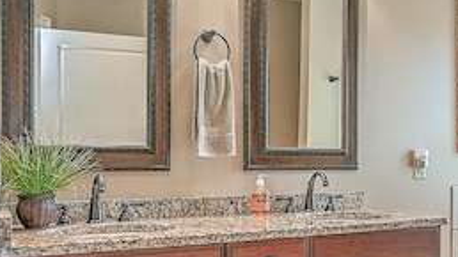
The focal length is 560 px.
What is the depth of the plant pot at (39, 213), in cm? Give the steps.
Opposite edges: (15, 211), (58, 211)
Real size: about 14.3 cm
Apparent size = 58 - 15 = 43 px
Distance from the camera = focal length * real size / apparent size = 560 * 14.3 / 43 = 186.2 cm
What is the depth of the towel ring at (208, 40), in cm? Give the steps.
Opposite edges: (192, 45), (230, 45)
Real size: about 16.4 cm
Apparent size = 230 - 192 = 38 px
Distance from the camera = focal length * real size / apparent size = 560 * 16.4 / 38 = 241.7 cm
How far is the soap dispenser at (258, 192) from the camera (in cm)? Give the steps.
Opposite edges: (259, 174), (259, 214)
Real size: about 17.9 cm
Apparent size = 214 - 174 = 40 px
Distance from the camera = focal length * real size / apparent size = 560 * 17.9 / 40 = 250.6 cm
